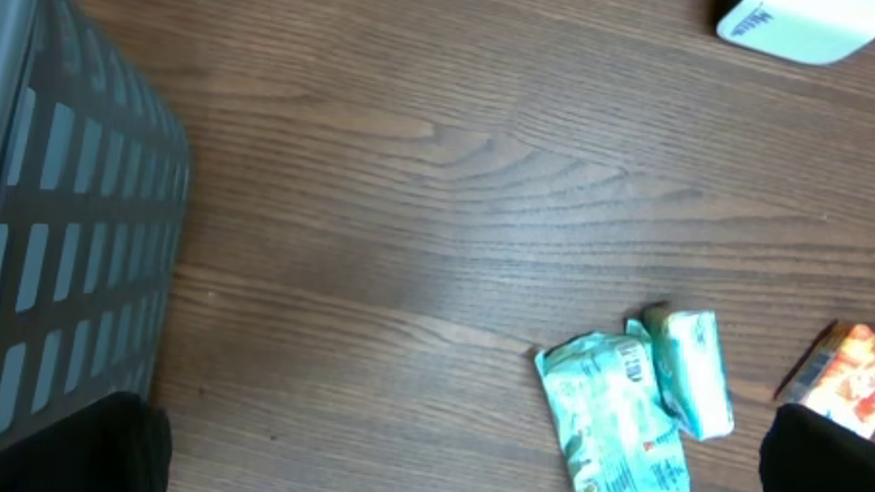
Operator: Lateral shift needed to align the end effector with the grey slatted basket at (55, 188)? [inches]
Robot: 4.8in left
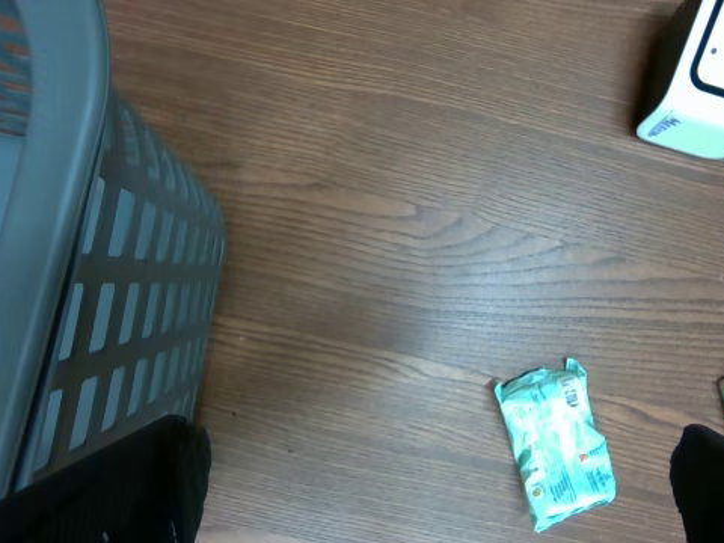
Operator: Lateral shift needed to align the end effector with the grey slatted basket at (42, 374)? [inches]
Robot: 4.4in left
